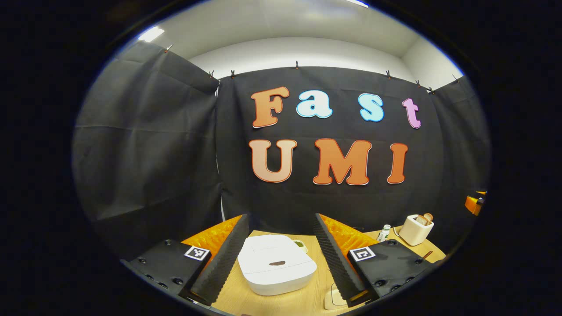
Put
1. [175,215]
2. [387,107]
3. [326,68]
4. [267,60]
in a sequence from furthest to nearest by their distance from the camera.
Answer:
[267,60], [326,68], [387,107], [175,215]

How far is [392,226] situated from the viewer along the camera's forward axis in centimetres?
63.8

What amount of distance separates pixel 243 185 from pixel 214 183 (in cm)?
22.3

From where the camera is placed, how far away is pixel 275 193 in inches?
35.10

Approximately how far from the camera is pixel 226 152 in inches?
41.47

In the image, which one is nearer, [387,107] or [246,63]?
[387,107]

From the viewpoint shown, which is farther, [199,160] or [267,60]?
[267,60]

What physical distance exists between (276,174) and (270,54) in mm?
1268

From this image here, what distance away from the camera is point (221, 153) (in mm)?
1054

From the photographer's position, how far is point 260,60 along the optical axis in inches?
40.95

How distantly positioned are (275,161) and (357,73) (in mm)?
1021

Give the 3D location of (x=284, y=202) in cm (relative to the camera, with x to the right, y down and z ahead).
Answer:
(1.1, 31.9, 87.2)

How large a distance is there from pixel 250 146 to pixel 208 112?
49.5 cm

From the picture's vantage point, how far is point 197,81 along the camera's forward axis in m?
0.80

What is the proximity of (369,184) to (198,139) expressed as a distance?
45.91 inches

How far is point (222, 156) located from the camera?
105.2cm

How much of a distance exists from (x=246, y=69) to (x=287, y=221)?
154.2cm

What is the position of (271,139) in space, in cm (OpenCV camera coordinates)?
(-7.8, -15.1, 94.0)

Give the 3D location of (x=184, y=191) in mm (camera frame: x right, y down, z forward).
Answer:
(-588, 216, 670)

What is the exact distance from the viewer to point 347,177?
75.8 cm

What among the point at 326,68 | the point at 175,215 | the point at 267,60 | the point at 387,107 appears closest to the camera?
the point at 175,215

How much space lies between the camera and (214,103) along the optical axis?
1.04 metres

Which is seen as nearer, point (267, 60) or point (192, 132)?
point (192, 132)
